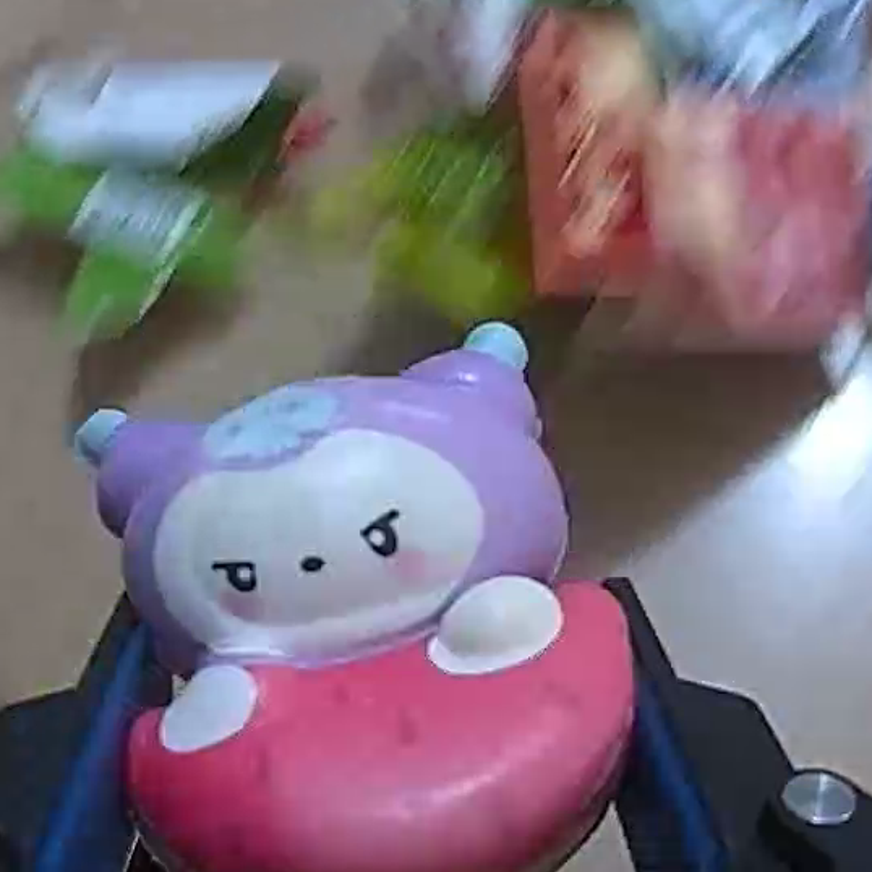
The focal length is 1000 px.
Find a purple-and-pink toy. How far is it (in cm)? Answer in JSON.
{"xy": [394, 728], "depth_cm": 8.8}
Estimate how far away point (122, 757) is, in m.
0.10
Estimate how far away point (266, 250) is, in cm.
30.5
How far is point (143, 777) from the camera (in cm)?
9.1
